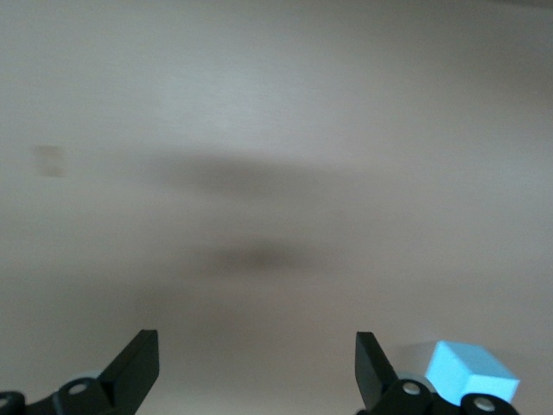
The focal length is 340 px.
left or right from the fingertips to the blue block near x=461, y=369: Right
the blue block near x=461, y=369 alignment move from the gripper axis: Right 0.22m, then down 0.14m
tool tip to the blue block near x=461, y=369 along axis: 0.20m
